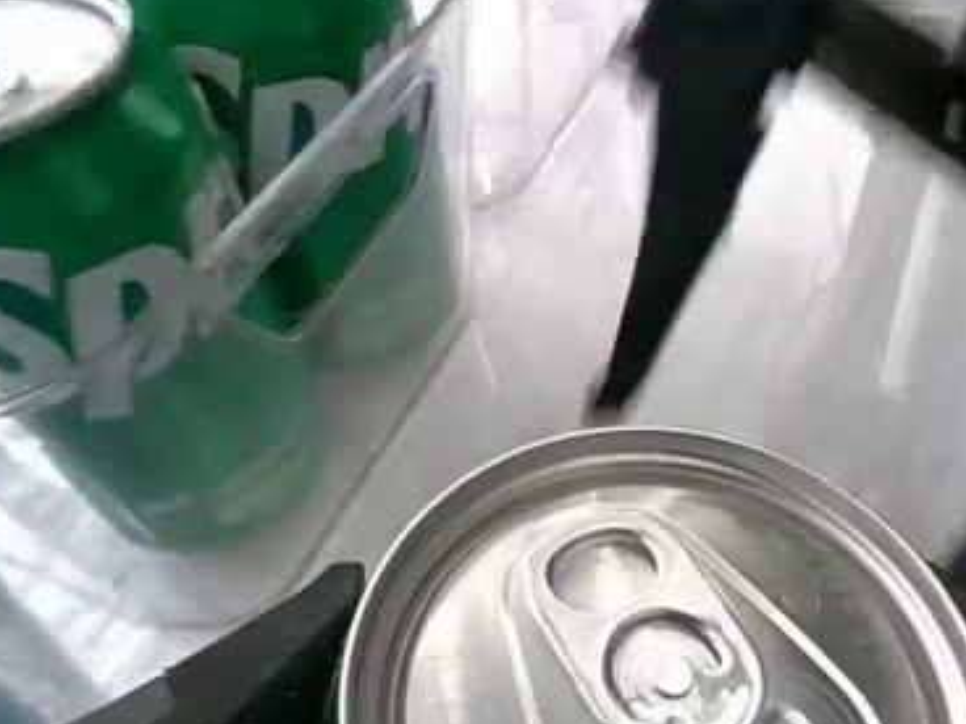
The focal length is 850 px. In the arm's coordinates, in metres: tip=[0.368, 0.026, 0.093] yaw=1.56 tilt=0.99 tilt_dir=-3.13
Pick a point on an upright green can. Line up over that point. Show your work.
Upright green can: at (673, 680)
Spot straight below the gripper: (638, 611)
Offset right in the image ≈ 0.001 m
Offset up in the image ≈ -0.020 m
Image right, in the arm's axes = (cos(yaw), sin(yaw)) = (cos(1.56), sin(1.56)) = (0.011, 1.000)
Image up, in the arm's axes = (-sin(yaw), cos(yaw)) = (-1.000, 0.011)
Move = offset right × image right + offset up × image up = 0.001 × (0.011, 1.000) + (-0.020) × (-1.000, 0.011) = (0.020, 0.001) m
Target = tip + move = (0.368, 0.026) + (0.020, 0.001) = (0.388, 0.027) m
Distance to move = √(0.020² + 0.001²) = 0.02002 m
Lined up before the move (within 0.02 m)? 0.02002 ≥ 0.02, so no
